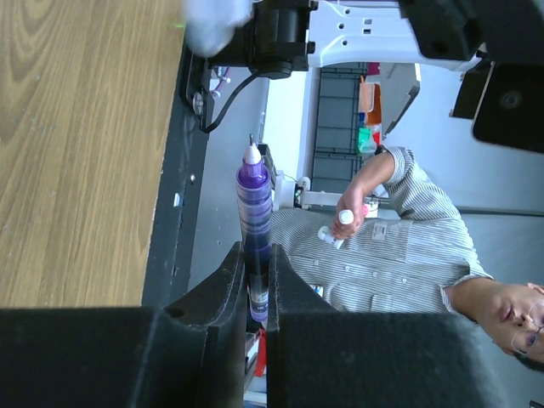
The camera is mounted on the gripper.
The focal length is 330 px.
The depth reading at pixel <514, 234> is 259.6 centimeters.
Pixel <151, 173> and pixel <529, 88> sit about 31.3 centimeters from each other.
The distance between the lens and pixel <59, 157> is 21.9 centimeters.
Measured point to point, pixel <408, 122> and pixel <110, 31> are 286.2 centimeters apart.
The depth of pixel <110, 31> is 25.9 centimeters.
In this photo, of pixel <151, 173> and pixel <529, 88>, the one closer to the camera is pixel <529, 88>.
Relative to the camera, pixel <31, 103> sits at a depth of 19.4 centimeters.
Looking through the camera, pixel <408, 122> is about 276.9 centimeters away.
